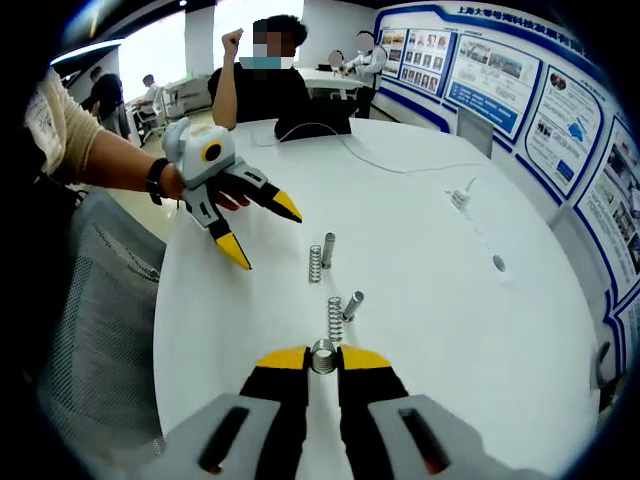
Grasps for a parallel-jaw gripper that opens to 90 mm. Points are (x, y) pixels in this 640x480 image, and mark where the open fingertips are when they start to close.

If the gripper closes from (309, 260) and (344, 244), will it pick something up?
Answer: Yes

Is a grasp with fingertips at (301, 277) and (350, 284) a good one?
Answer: No

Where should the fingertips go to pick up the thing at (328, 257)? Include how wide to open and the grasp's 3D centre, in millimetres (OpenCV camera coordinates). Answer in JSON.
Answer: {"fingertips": [[307, 253], [346, 249]], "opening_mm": 50, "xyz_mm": [4, 5, 264]}

